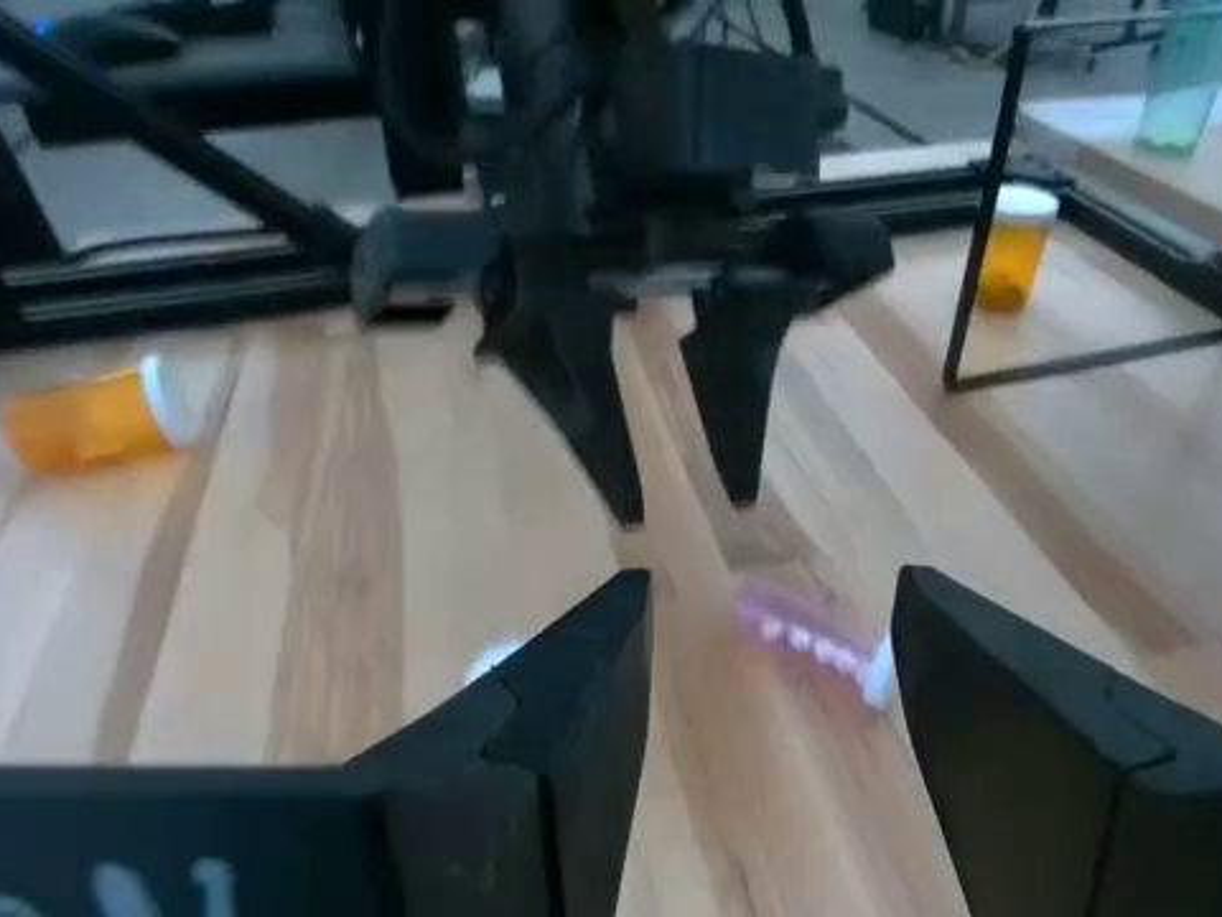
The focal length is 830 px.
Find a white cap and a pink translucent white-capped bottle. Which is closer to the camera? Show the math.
White cap: at (164, 385), depth ≈ 39.5 cm
Pink translucent white-capped bottle: at (780, 620), depth ≈ 32.3 cm
Comparison: 32.3 < 39.5
Answer: pink translucent white-capped bottle
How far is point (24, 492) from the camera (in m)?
0.383
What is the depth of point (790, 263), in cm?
29.4
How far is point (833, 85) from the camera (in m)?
0.234
